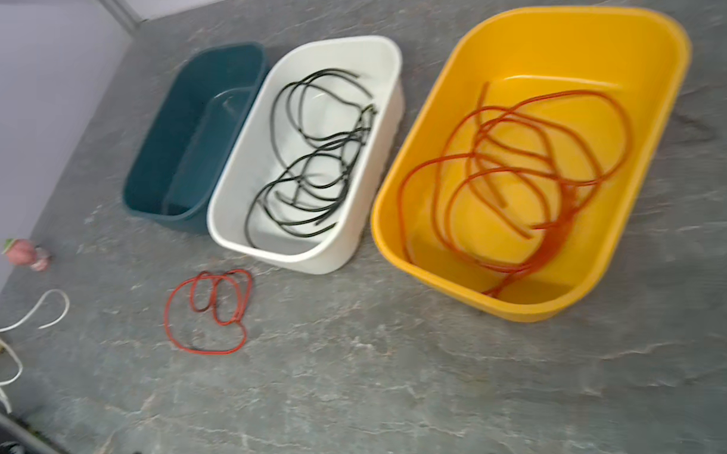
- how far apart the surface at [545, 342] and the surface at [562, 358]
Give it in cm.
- They're about 1.5 centimetres apart.
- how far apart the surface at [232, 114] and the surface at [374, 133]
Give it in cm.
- They're about 28.4 centimetres apart.
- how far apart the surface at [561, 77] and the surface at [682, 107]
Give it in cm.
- They're about 9.2 centimetres apart.
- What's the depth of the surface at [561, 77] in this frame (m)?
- It's 0.404 metres away.
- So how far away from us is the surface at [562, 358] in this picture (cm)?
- 31.1 centimetres from the camera.
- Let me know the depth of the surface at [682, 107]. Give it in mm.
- That's 367 millimetres.
